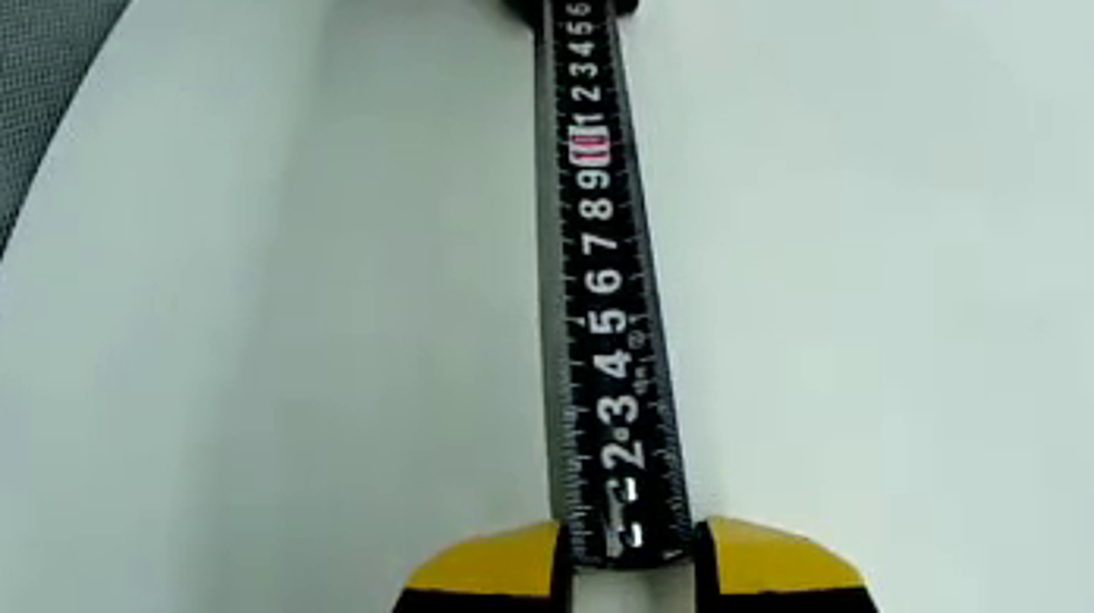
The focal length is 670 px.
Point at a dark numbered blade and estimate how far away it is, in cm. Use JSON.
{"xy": [620, 482], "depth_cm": 12.3}
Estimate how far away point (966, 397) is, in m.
0.143
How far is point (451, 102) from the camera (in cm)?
20.0
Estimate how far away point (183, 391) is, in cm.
14.4
